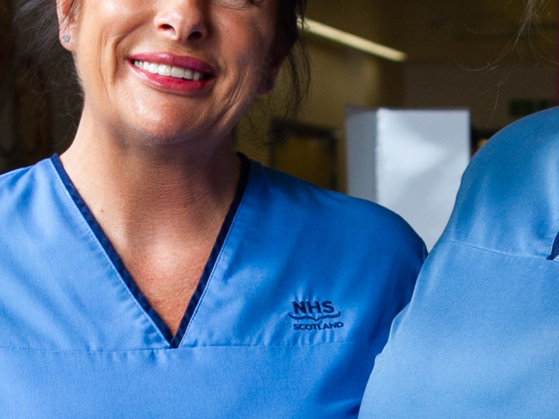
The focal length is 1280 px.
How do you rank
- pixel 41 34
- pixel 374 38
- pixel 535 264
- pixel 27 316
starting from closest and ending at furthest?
pixel 535 264 → pixel 27 316 → pixel 41 34 → pixel 374 38

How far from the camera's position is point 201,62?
1.39m

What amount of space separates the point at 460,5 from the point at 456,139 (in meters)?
7.26

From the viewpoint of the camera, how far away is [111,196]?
1502 millimetres

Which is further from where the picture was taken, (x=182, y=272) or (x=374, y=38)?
(x=374, y=38)

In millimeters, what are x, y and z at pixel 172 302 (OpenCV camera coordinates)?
(-119, 105, 1469)

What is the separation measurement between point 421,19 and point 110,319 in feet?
31.3

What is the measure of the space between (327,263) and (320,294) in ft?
0.14

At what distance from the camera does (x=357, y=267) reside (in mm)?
1511

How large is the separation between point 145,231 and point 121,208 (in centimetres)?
4

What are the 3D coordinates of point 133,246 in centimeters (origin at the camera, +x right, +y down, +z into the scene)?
(-17, 4, 150)

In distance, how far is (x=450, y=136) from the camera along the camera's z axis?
9.45 ft

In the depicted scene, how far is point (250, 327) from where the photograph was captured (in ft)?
4.74

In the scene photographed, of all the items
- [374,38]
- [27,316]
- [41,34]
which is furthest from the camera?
[374,38]

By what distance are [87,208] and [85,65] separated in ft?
0.57

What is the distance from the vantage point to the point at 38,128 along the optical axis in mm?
6853

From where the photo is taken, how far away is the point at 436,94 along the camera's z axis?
50.9 feet

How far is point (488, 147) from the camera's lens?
1.48 metres

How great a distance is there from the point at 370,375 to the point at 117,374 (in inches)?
10.6

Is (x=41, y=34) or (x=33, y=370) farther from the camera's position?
(x=41, y=34)

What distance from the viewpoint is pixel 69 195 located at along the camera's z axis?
59.7 inches

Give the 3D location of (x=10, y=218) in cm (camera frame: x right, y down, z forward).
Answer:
(-31, 1, 151)

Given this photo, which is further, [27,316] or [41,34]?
[41,34]
